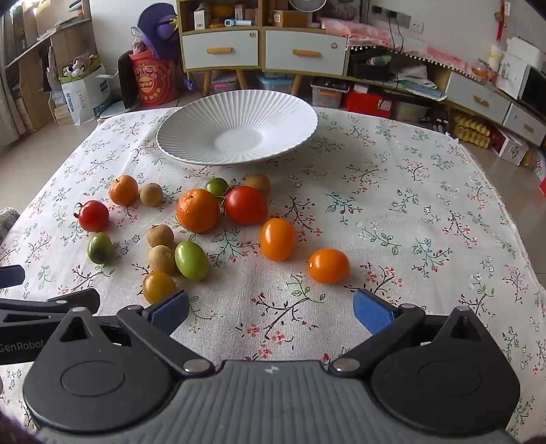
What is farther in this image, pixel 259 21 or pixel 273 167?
pixel 259 21

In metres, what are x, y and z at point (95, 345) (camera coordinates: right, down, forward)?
(-0.048, 0.031, 0.052)

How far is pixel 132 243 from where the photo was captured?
23.0cm

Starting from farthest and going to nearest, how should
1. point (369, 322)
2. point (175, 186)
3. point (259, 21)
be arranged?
point (259, 21)
point (175, 186)
point (369, 322)

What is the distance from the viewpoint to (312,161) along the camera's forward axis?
12.30 inches

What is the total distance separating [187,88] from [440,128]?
1374 mm

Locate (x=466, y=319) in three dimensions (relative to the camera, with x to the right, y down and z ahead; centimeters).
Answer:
(7.0, 3.1, 6.7)

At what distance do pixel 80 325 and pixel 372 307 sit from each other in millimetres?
118

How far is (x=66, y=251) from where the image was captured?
22.0 cm

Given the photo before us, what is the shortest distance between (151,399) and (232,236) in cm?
19.7

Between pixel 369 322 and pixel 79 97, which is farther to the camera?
pixel 79 97

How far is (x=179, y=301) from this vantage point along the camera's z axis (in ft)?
0.365

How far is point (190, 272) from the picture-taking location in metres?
0.193

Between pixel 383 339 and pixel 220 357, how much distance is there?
136 millimetres

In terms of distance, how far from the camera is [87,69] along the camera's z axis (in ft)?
3.074

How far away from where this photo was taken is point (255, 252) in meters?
0.226

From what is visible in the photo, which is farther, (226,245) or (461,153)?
(461,153)

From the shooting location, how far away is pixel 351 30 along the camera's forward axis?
0.791 metres

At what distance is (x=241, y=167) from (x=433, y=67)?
1.265m

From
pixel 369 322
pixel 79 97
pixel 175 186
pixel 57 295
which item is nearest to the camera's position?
pixel 369 322

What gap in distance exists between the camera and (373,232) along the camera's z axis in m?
0.242

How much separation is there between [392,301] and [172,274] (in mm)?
190

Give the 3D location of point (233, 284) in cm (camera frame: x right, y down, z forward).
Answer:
(-3.0, 4.3, 20.3)
